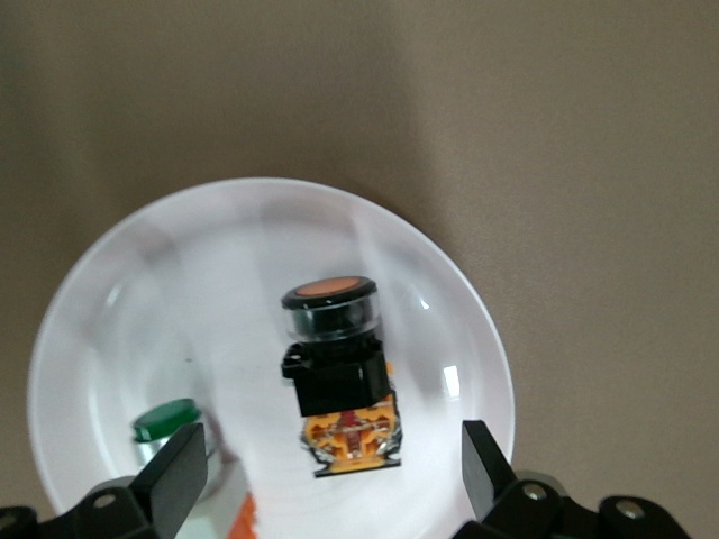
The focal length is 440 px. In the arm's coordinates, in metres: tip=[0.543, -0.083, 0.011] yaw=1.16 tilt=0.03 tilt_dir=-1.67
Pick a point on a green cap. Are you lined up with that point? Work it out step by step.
Green cap: pixel (158, 423)
Going straight down, the gripper lands at: (333, 429)
Offset right in the picture ≈ -0.062 m
Offset up in the picture ≈ 0.007 m
Picture right, in the arm's axes = (cos(yaw), sin(yaw)) = (cos(1.16), sin(1.16)) = (0.399, 0.917)
Picture up, in the arm's axes = (-sin(yaw), cos(yaw)) = (-0.917, 0.399)
Move = offset right × picture right + offset up × picture up = -0.062 × (0.399, 0.917) + 0.007 × (-0.917, 0.399) = (-0.031, -0.054) m
New position = tip + move = (0.543, -0.083) + (-0.031, -0.054) = (0.512, -0.137) m
Length of the move = √((-0.031)² + (-0.054)²) = 0.062 m
Lined up (within 0.02 m)? 0.062 ≥ 0.02, so no
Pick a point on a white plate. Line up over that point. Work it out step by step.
White plate: pixel (165, 313)
Going straight down, the gripper lands at: (333, 429)
Offset right in the picture ≈ -0.068 m
Offset up in the picture ≈ 0.043 m
Picture right, in the arm's axes = (cos(yaw), sin(yaw)) = (cos(1.16), sin(1.16)) = (0.399, 0.917)
Picture up, in the arm's axes = (-sin(yaw), cos(yaw)) = (-0.917, 0.399)
Move = offset right × picture right + offset up × picture up = -0.068 × (0.399, 0.917) + 0.043 × (-0.917, 0.399) = (-0.067, -0.045) m
New position = tip + move = (0.543, -0.083) + (-0.067, -0.045) = (0.476, -0.128) m
Length of the move = √((-0.067)² + (-0.045)²) = 0.081 m
Lined up already (within 0.02 m)? 0.081 ≥ 0.02, so no
